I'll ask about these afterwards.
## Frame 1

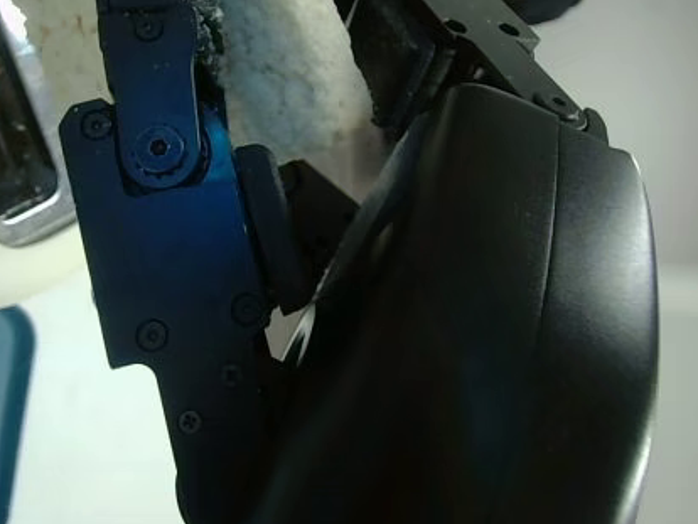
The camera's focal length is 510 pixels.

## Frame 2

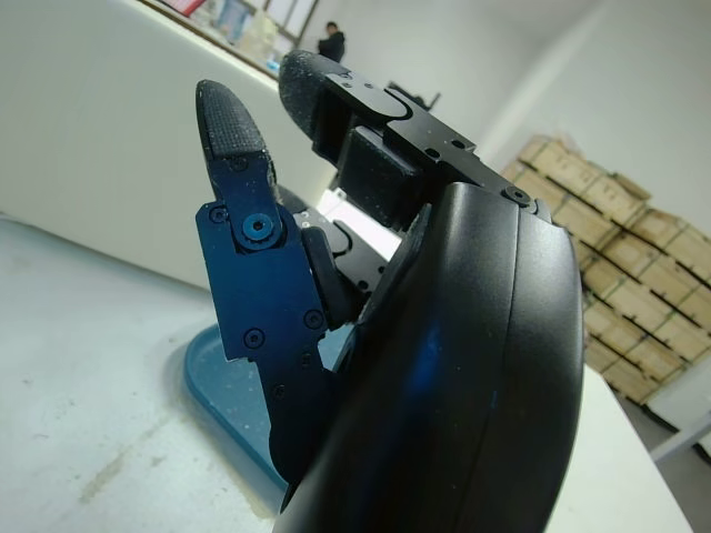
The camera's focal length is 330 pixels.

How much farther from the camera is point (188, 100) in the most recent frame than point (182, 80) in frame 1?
15.2 cm
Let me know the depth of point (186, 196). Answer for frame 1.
6.7 cm
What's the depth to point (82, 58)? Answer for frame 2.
19.5 cm
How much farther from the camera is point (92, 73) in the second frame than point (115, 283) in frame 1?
13.5 cm
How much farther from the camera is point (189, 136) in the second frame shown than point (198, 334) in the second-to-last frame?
16.3 cm
